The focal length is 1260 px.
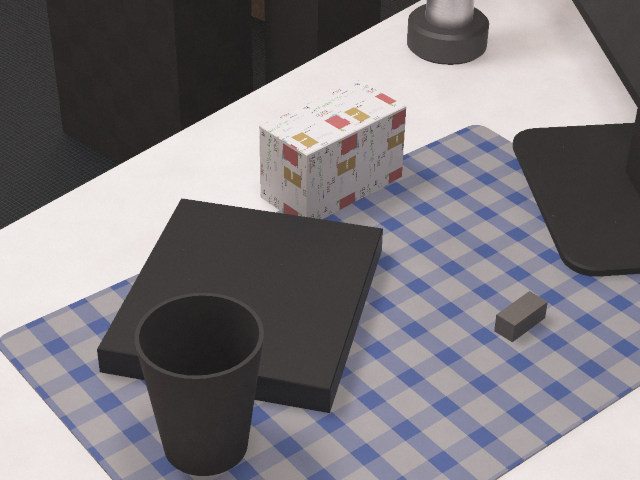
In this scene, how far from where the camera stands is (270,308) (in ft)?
3.18

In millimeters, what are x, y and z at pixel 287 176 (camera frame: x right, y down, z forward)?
(-28, -55, 1081)

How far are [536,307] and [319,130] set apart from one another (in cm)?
24.2

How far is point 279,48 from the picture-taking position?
247.1 cm

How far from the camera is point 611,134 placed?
3.947 ft

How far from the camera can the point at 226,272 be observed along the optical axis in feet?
3.29

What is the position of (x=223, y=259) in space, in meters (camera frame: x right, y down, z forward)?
(-0.078, 0.016, 1.017)

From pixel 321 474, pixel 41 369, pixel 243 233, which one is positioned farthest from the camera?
pixel 243 233

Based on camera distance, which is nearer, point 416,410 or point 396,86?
point 416,410

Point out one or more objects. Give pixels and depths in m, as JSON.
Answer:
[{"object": "cup", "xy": [201, 403], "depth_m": 0.810}]

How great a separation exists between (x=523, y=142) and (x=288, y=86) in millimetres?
255

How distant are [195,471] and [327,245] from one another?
0.814 feet

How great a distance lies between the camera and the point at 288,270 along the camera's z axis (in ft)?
3.30

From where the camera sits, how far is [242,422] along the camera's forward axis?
2.775 feet

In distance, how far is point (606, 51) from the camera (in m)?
1.16

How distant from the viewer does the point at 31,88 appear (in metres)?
2.82

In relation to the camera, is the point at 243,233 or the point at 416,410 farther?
the point at 243,233

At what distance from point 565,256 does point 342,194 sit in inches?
7.91
